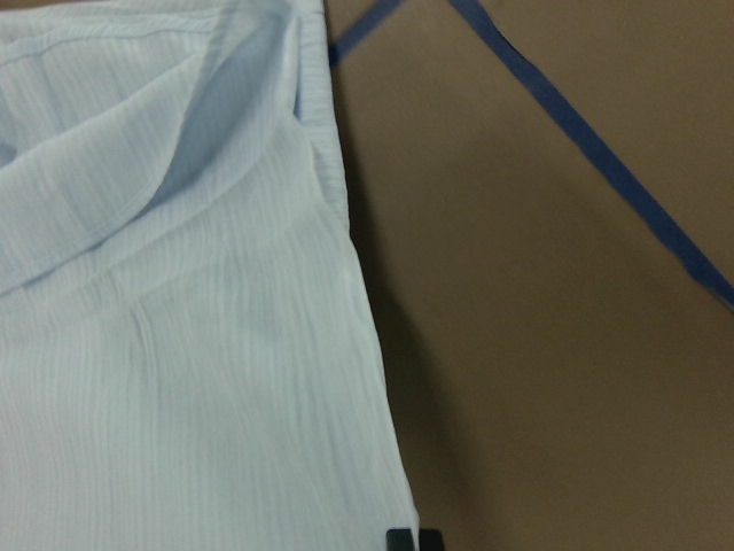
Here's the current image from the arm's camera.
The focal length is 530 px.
Query: what is distance of point <717, 72> to the camera
Result: About 23.3 centimetres.
Query: What's the distance between point <418, 239> and point <631, 338>?
Result: Straight line: 11.0 centimetres.
Query: Please identify which of point <418, 239> and point <337, 476> is nearest the camera.
Result: Point <337, 476> is closer to the camera.
